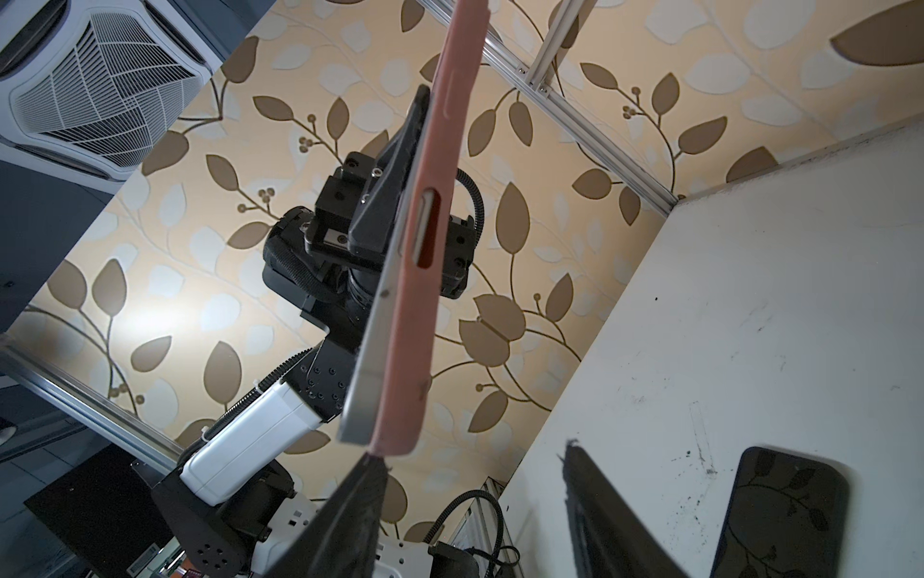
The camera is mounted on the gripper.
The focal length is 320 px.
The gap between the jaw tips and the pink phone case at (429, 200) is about 2.9 in.
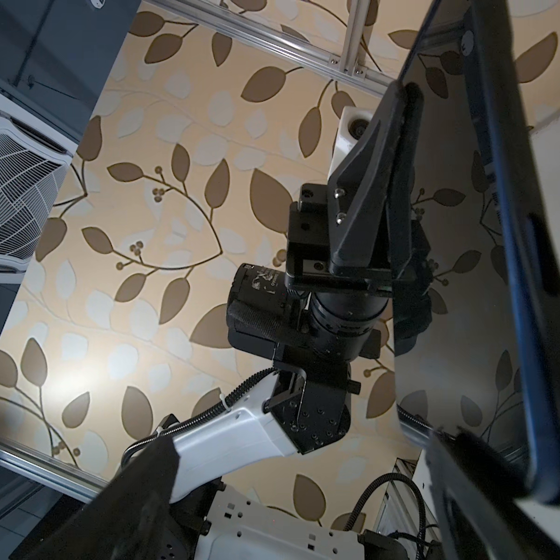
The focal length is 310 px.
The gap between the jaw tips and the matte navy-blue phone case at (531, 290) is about 2.9 in.
